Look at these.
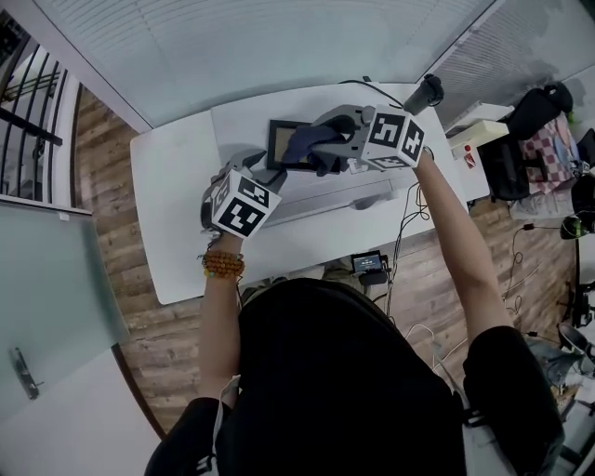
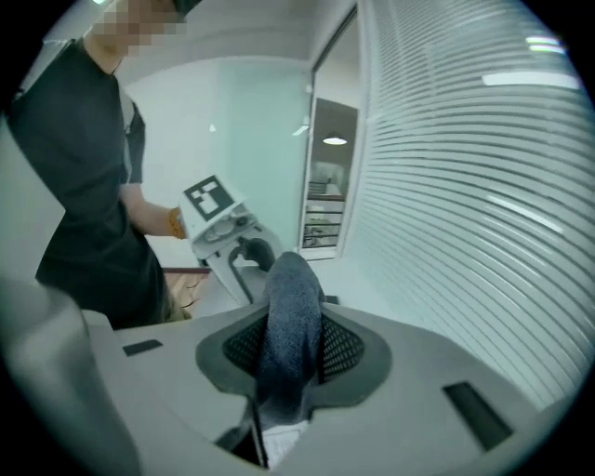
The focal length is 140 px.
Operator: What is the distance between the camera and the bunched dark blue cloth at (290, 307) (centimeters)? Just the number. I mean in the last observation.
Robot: 7.7
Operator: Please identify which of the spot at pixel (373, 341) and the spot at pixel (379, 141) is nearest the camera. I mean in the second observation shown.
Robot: spot at pixel (373, 341)
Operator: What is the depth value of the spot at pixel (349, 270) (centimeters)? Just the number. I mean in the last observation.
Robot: 29.1
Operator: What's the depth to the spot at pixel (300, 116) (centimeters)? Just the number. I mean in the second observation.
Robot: 116.4
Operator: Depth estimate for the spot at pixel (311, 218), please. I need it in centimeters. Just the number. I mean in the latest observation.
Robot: 220.9
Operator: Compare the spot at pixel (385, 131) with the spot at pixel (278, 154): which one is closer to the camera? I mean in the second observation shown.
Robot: spot at pixel (385, 131)
